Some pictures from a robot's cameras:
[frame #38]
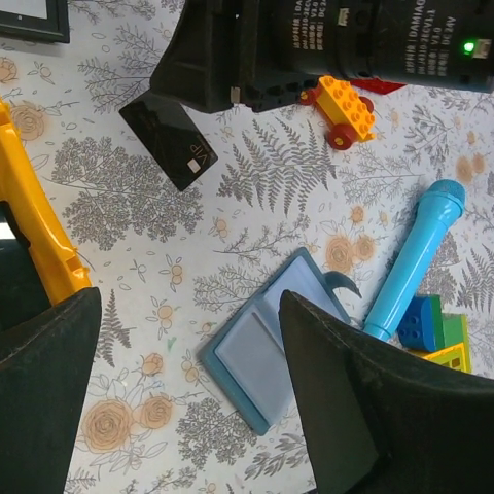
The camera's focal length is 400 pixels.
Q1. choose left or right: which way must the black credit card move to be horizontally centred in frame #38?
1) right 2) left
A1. 1)

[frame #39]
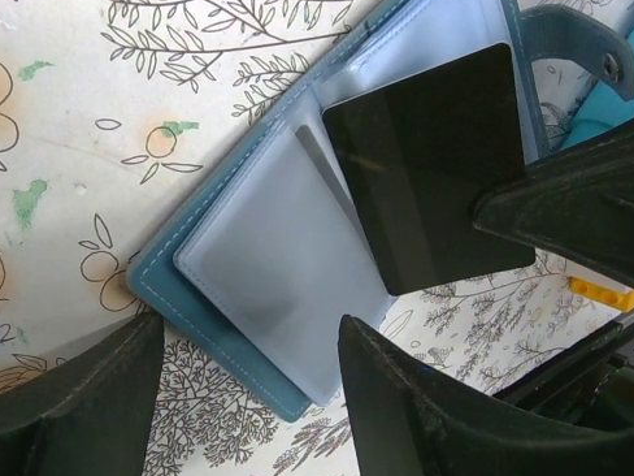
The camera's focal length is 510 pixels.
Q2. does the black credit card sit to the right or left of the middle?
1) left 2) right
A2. 2)

